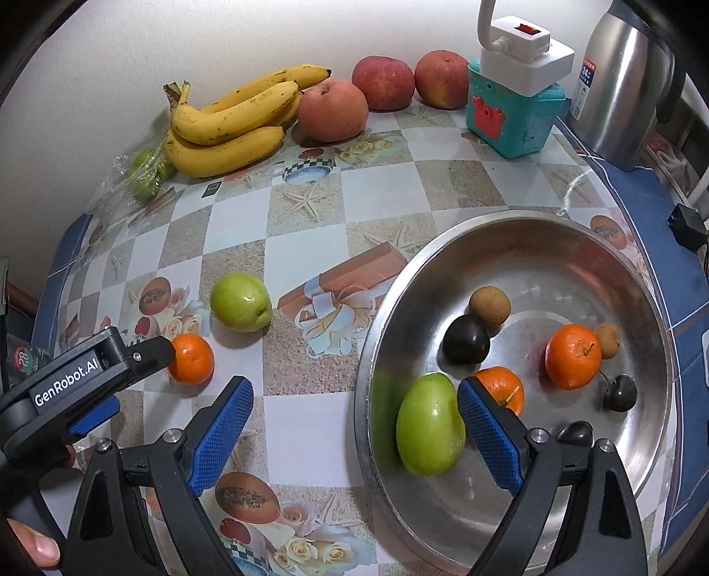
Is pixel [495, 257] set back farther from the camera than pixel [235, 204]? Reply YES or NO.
NO.
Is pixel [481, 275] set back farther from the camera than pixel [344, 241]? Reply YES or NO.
NO.
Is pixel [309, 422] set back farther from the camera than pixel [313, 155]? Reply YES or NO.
NO.
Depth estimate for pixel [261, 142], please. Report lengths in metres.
Roughly 0.235 metres.
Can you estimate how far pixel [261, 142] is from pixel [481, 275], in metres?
Roughly 0.245 metres.
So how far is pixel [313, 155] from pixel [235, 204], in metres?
Roughly 0.092 metres.
